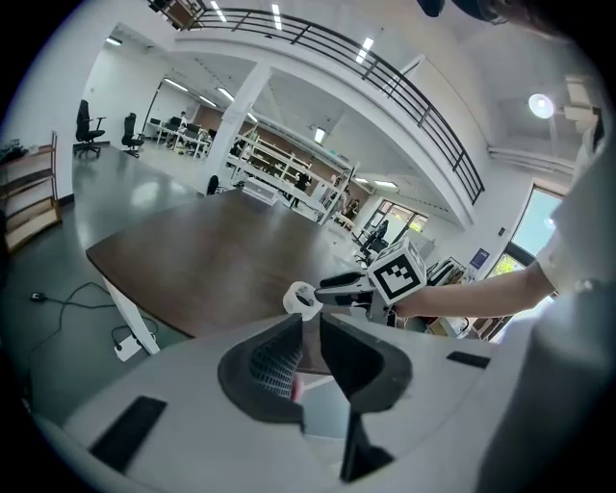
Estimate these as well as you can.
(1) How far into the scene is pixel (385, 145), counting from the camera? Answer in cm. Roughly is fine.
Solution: 276 cm
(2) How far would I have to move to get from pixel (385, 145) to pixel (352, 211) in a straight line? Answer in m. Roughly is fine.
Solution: 3.25 m
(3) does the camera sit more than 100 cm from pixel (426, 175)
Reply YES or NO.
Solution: YES
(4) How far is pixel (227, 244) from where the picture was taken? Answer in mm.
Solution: 487 mm
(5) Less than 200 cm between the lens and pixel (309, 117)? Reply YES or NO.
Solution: NO
